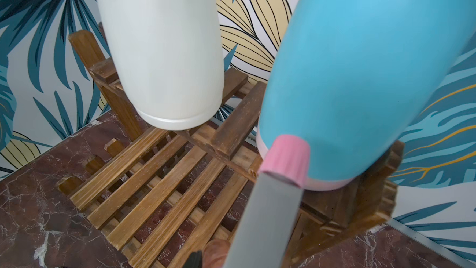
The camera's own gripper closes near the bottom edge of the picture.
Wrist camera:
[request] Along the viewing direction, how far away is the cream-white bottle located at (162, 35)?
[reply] ~10.3 cm
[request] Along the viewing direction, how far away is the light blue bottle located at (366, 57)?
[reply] ~6.7 cm
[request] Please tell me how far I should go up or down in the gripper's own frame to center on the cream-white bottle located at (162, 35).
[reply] up: 10.0 cm
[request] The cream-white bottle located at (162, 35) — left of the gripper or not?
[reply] yes
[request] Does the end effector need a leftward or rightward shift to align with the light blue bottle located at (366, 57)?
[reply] right
